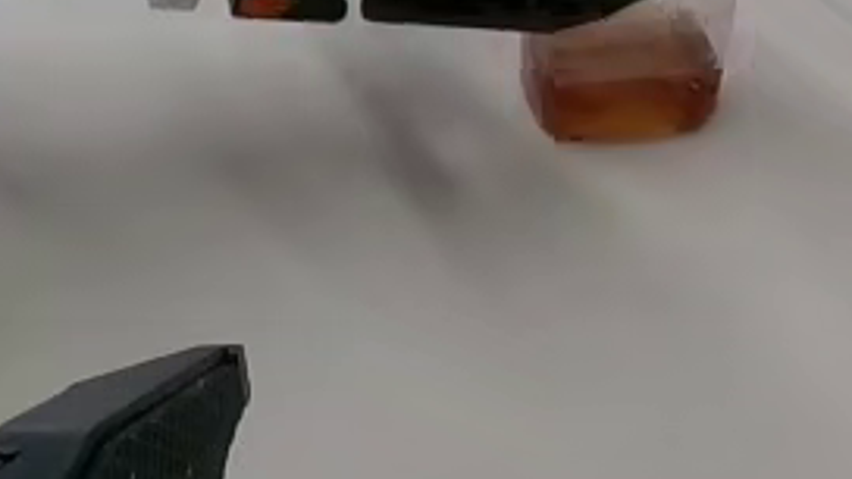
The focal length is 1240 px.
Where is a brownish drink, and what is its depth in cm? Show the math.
Location: (634, 79)
Endpoints: (534, 107), (715, 56)
Size in the image = √((715 - 534)² + (107 - 56)²) = 188 px
Real size ≈ 5.4 cm
Distance = focal length × real size / size in the image = 1240 × 5.4 / 188 = 35.6 cm
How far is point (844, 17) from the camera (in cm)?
42.8
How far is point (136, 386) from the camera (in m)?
0.087
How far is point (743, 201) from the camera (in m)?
0.344
